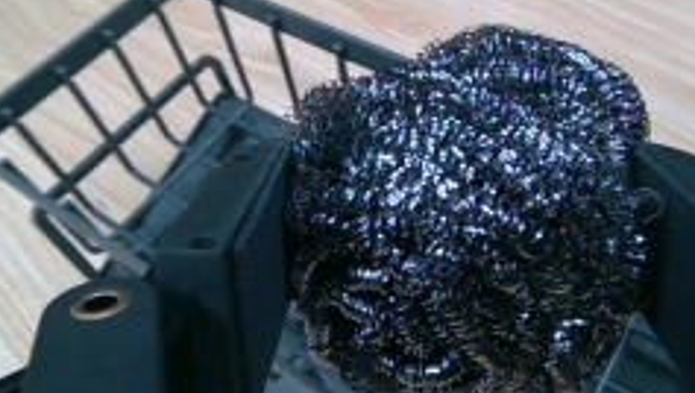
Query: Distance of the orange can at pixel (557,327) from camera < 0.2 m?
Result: I can't spot any orange can.
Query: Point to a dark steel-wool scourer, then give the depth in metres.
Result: (473,130), 0.09 m
